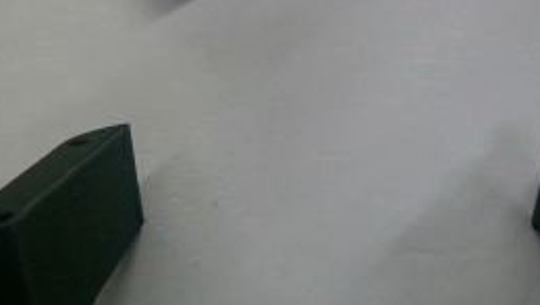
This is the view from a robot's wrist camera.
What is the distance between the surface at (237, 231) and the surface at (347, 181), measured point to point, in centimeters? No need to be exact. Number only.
3
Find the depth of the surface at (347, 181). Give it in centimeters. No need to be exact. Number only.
10
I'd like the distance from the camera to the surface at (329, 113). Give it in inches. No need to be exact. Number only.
4
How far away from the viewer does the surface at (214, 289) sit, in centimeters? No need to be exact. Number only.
9
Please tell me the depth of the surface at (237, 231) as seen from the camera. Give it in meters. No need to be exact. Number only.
0.10
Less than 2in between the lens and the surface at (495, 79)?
No
